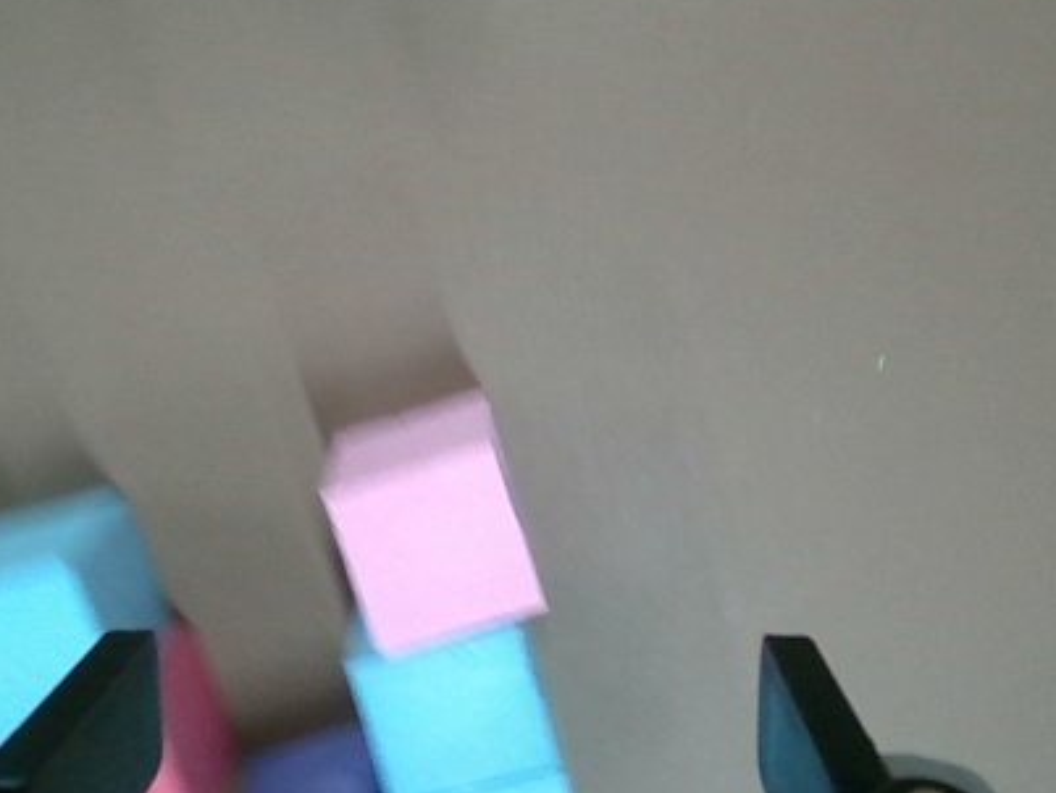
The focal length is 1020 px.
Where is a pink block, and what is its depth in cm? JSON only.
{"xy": [418, 500], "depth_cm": 33.3}
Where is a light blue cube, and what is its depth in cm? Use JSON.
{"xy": [453, 715], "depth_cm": 35.4}
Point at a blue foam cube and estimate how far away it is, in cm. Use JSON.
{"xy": [27, 586], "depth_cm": 33.2}
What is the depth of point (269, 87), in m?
0.368
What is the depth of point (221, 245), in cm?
37.7
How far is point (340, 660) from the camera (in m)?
0.414
